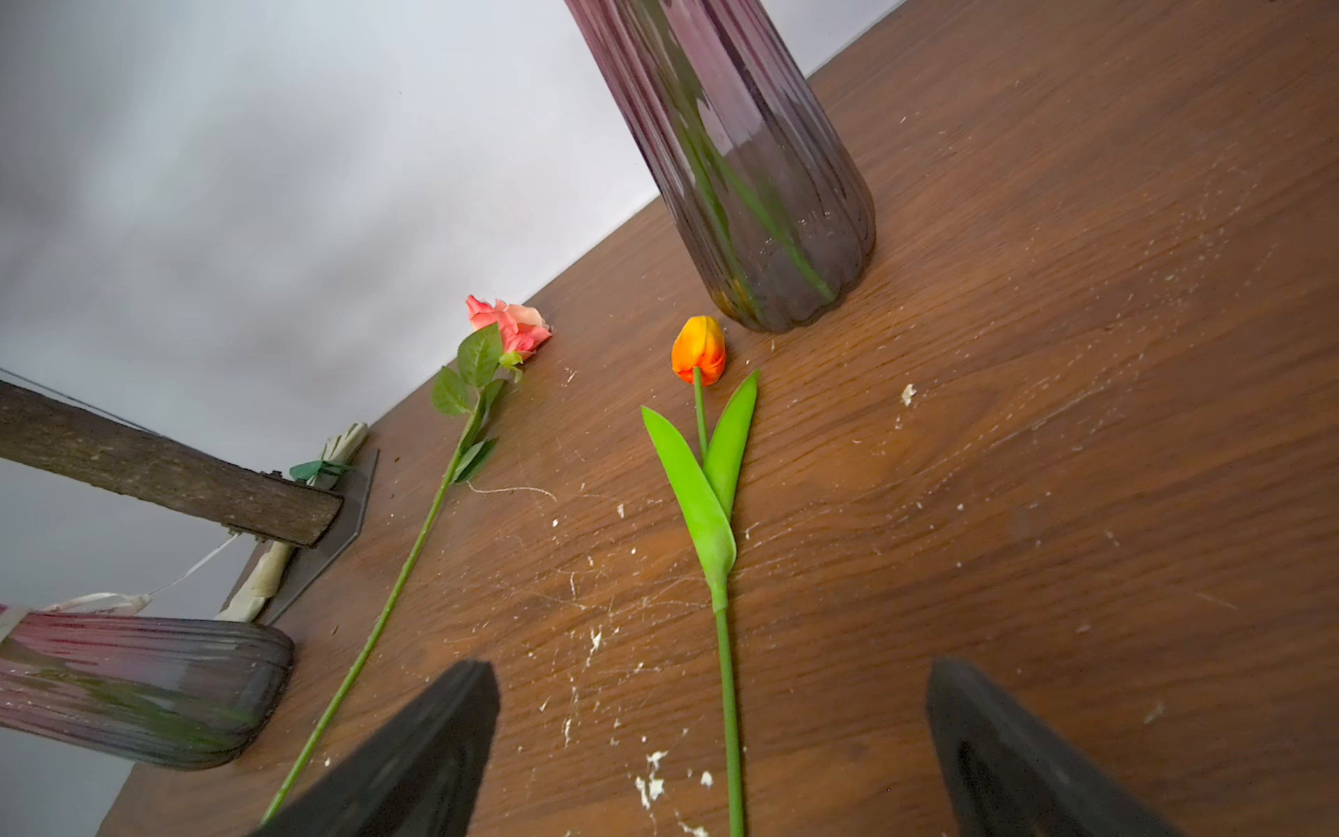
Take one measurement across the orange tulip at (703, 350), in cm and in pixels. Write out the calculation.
True size ≈ 3.3 cm
Edges: (671, 350), (724, 350)
Size in the image = 724 − 671 = 53 px
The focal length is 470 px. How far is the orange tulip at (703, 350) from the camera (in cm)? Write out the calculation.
Distance from the camera = focal length × true size ÷ size in the image = 470 × 3.3 ÷ 53 = 29.3 cm
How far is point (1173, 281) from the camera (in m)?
0.173
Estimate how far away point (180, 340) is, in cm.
60.7
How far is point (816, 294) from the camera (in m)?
0.254
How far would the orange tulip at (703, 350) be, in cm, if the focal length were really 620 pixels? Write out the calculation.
Distance from the camera = focal length × true size ÷ size in the image = 620 × 3.3 ÷ 53 = 38.6 cm
